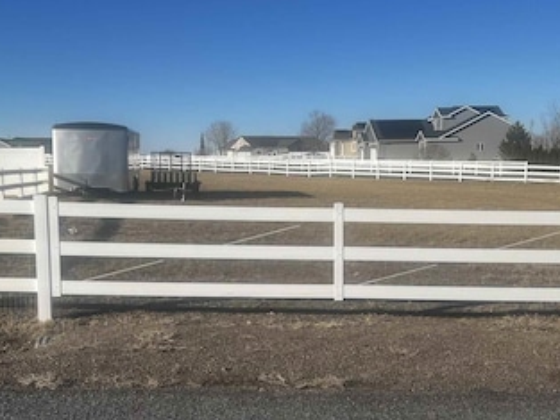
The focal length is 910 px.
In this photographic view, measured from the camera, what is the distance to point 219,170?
255ft

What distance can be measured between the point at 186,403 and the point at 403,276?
7.02 m

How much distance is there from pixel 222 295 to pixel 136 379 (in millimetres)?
2160

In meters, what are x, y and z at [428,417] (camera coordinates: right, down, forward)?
(0.94, 1.32, 5.72)

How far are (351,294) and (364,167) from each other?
5565cm

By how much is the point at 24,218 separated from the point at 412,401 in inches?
681

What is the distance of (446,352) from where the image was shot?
7.48 meters

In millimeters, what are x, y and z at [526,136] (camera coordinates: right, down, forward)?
(18130, -5324, 67986)

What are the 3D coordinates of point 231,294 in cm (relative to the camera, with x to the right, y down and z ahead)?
(-46, 80, 858)

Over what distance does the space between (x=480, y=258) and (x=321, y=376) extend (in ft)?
9.06

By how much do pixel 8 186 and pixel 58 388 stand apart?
16.5 m

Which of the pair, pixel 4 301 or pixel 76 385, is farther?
pixel 4 301

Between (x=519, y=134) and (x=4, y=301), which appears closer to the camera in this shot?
(x=4, y=301)

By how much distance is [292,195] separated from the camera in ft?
124

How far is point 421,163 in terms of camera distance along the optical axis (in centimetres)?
5995

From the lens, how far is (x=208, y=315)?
29.9 feet

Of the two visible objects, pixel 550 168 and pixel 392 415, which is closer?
pixel 392 415

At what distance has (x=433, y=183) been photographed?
180 feet

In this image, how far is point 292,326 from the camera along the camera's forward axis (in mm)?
8573

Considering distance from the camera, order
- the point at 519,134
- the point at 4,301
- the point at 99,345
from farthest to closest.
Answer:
the point at 519,134, the point at 4,301, the point at 99,345

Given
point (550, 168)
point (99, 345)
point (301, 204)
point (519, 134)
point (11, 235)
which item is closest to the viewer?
point (99, 345)

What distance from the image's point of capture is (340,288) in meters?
8.87

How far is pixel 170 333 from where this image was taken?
26.7ft
